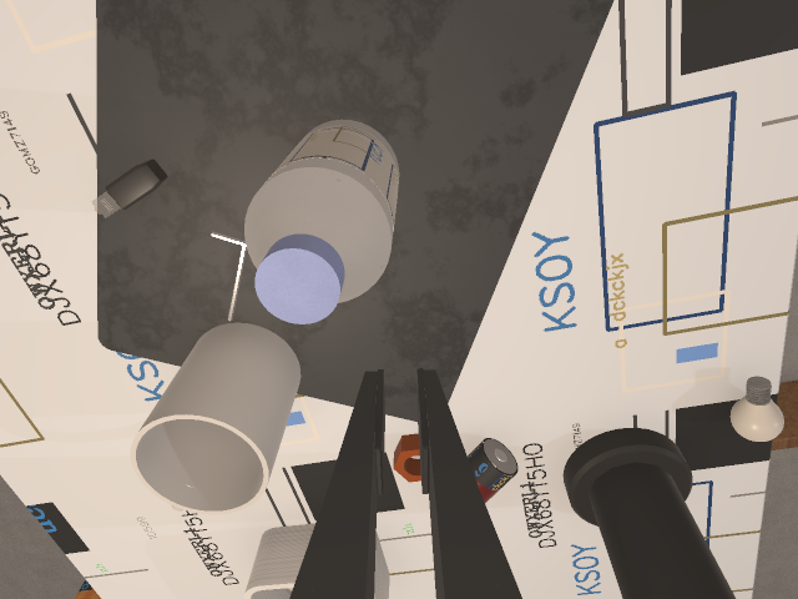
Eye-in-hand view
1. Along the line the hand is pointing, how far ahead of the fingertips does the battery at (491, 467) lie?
about 13.9 centimeters
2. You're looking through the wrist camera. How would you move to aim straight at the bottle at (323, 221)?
2.8 centimeters left; 4.0 centimeters up
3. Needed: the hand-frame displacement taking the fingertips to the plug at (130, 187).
15.1 centimeters left; 2.2 centimeters up; 16.0 centimeters forward
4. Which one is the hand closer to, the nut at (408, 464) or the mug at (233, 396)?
the mug
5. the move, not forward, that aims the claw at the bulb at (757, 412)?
23.8 centimeters right; 12.3 centimeters down
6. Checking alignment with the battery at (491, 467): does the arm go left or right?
right
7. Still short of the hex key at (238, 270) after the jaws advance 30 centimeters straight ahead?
no
